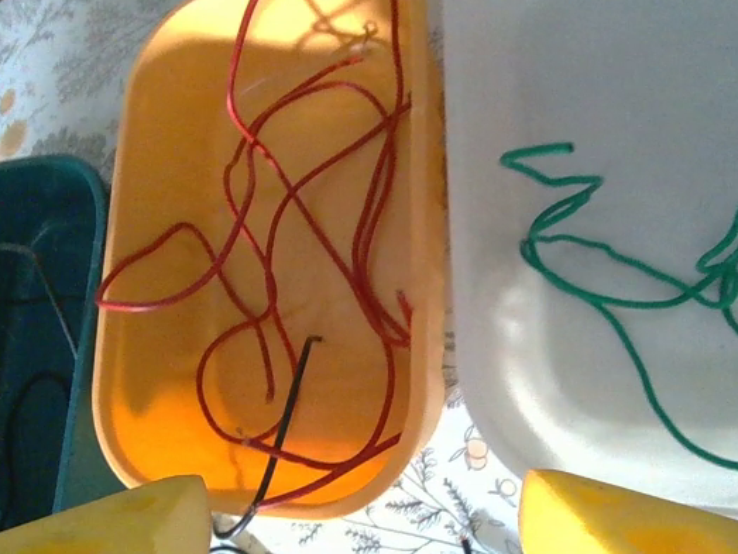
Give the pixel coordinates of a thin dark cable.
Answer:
(0,248)

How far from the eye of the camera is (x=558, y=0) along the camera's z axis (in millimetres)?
263

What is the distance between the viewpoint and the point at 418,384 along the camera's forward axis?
0.625ft

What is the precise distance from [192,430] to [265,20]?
21.6cm

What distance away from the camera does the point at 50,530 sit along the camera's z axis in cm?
7.0

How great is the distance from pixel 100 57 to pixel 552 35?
32.3 cm

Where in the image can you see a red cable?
(308, 213)

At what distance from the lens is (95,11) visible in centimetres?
42.0

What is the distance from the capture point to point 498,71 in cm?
26.0

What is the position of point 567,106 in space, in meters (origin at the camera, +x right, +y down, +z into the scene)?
(0.090, -0.077, 0.251)

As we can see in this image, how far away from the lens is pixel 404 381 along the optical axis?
255 millimetres

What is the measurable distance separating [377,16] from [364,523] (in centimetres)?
24.5

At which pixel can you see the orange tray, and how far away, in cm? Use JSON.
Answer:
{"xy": [426, 237], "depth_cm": 19.9}

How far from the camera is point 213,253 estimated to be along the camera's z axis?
12.39 inches

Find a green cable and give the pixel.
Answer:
[665,300]

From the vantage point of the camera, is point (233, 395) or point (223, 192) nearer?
point (233, 395)

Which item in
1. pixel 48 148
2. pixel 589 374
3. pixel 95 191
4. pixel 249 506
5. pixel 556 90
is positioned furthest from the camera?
pixel 48 148

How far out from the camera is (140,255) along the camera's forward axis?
10.88 inches

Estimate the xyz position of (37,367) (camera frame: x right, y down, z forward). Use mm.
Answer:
(-223, 61, 362)

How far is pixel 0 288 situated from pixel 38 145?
0.12 meters

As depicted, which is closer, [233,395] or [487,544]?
[487,544]

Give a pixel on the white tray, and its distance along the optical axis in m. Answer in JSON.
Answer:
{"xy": [566, 95], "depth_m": 0.253}
